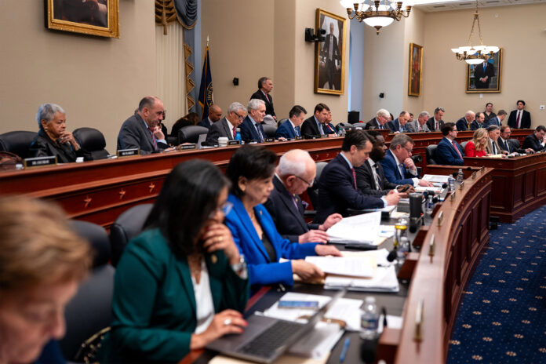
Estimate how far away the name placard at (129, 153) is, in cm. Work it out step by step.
Edges: (116, 153), (139, 151)
Real size ≈ 19.0 cm
Apparent size = √((139 − 116)² + (153 − 151)²) = 23 px
Focal length ≈ 480 px
Depth = focal length × real size / apparent size = 480 × 19.0 / 23 = 396.5 cm
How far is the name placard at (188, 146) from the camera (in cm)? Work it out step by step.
Edges: (178, 146), (195, 145)
Real size ≈ 14.9 cm
Apparent size = √((195 − 178)² + (146 − 145)²) = 17 px
Depth = focal length × real size / apparent size = 480 × 14.9 / 17 = 420.7 cm
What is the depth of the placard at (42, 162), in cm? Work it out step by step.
Edges: (23, 163), (57, 159)
Real size ≈ 22.6 cm
Apparent size = √((57 − 23)² + (163 − 159)²) = 34 px
Depth = focal length × real size / apparent size = 480 × 22.6 / 34 = 319.1 cm
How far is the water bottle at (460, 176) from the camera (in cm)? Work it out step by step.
Edges: (461, 168), (459, 184)
Real size ≈ 14.5 cm
Apparent size = √((461 − 459)² + (184 − 168)²) = 16 px
Depth = focal length × real size / apparent size = 480 × 14.5 / 16 = 435.0 cm
